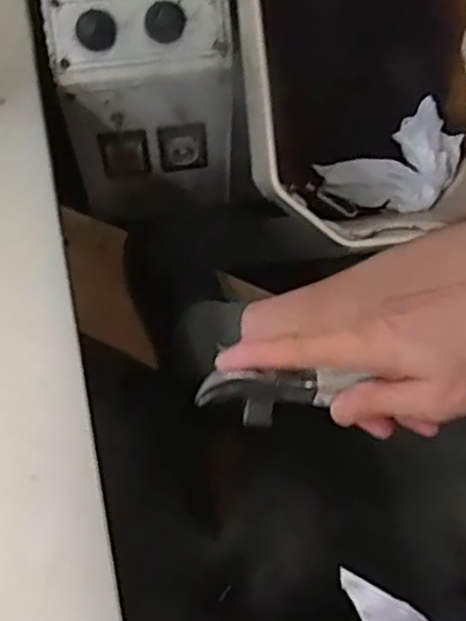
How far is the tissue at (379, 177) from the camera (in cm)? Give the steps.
Edges: (337, 209), (461, 134)
Physical size ≈ 14.8 cm
Size in pixels = √((461 − 337)² + (209 − 134)²) = 145 px
Focal length ≈ 670 px
Depth = focal length × physical size / size in pixels = 670 × 14.8 / 145 = 68.4 cm
